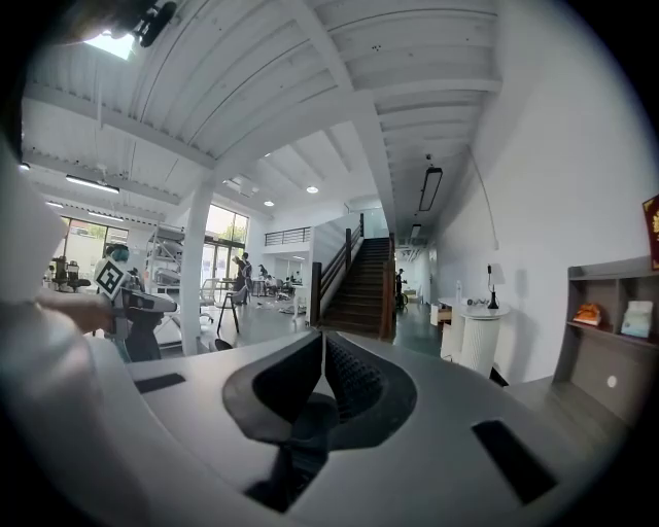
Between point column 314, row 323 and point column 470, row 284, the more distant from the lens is point column 314, row 323.
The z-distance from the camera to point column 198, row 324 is 1.89 m.
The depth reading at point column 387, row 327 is 2.39 m.
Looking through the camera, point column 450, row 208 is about 2.50 m away.
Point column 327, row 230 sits 3.89 m from the camera.
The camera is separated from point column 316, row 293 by 3.03 m.
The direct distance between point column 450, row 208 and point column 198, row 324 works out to 4.88 m.
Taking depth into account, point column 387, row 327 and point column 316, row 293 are 1.45 m apart.
